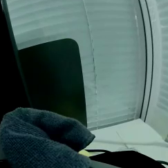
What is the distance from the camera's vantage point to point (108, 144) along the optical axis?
25.6 cm

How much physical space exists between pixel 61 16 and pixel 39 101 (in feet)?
0.76

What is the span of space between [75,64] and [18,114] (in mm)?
169

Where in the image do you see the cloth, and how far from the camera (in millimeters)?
[43,151], 68 millimeters

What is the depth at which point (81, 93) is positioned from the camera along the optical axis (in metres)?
0.25

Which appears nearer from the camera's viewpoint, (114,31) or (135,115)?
(114,31)

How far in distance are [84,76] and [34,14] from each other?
21.9 centimetres

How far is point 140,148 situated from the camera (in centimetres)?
23.5

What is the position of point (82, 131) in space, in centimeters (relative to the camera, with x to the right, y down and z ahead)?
(0.0, 4.8, 10.1)

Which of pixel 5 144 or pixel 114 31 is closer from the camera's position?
pixel 5 144

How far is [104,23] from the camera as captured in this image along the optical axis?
0.962ft

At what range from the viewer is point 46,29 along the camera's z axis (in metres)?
0.26

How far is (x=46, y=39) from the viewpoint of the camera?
0.27 m

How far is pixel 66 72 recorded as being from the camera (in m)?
0.23

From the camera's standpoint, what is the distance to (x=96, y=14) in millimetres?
281

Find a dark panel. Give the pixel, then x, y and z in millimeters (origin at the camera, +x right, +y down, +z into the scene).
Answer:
[50, 78], at (-74, -14, 225)

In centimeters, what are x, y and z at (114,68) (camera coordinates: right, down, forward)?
(9.3, -4.9, 33.3)

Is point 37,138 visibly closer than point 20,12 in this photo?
Yes

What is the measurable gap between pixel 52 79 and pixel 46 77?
0.02 m
